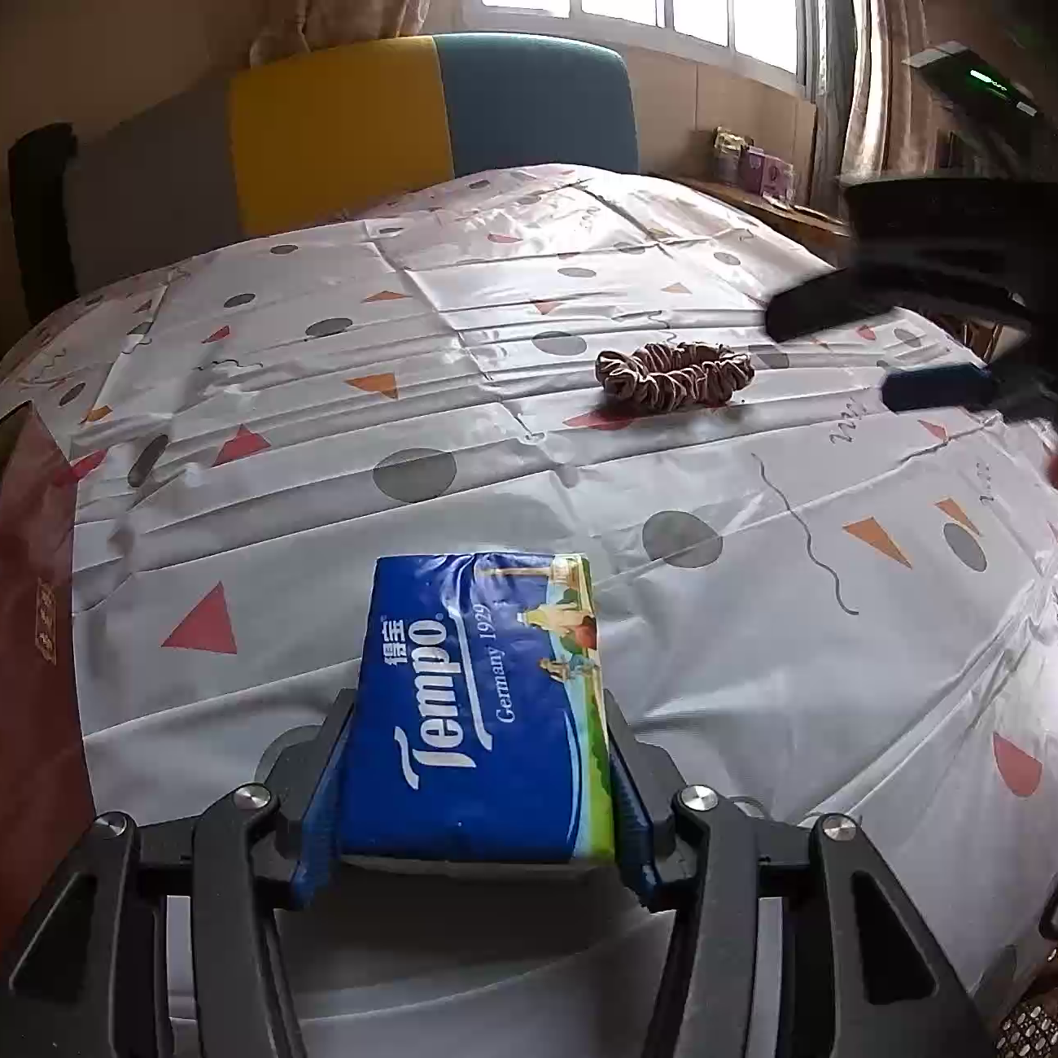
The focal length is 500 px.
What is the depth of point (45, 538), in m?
0.144
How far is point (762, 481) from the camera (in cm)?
18.1
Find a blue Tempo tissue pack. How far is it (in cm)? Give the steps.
Location: (484, 690)
Edge pixels: (355, 709), (603, 709)
Span in pixels = 603 - 355 = 248 px
Real span ≈ 4.9 cm
Depth = focal length * real span / span in pixels = 500 * 4.9 / 248 = 9.9 cm
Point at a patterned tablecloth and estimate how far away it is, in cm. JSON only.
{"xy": [565, 456], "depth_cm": 19.1}
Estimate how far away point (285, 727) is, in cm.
12.0
